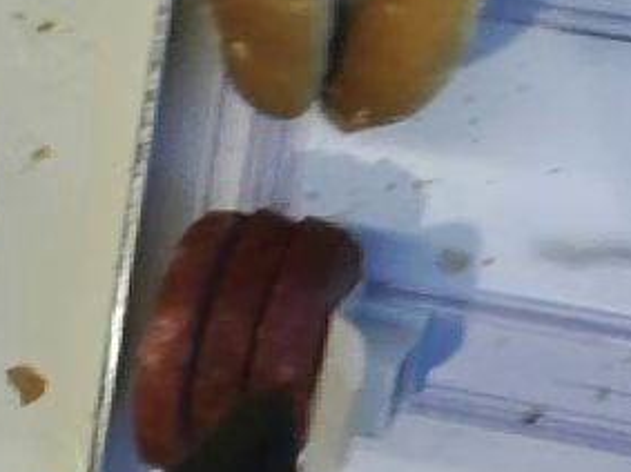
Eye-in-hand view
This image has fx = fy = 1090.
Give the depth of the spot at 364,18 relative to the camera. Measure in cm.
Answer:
Maybe 21.2 centimetres.
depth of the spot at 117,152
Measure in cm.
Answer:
30.9 centimetres.
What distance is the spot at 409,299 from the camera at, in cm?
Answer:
29.7 centimetres or so.
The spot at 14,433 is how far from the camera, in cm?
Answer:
It's roughly 33.0 centimetres from the lens.
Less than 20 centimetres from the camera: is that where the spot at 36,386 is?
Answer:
No
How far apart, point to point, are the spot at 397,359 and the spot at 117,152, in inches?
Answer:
Roughly 4.0 inches in a straight line.
